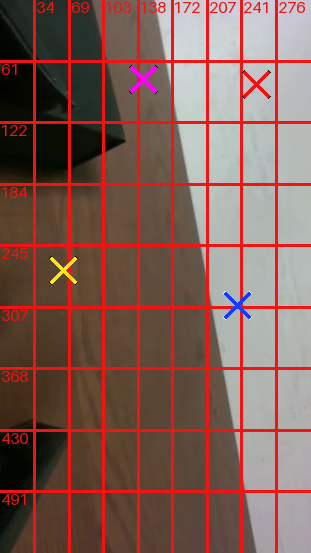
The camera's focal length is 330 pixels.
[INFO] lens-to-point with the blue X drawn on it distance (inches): 23
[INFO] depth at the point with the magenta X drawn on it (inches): 22
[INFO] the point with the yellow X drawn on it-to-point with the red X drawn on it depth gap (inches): 9
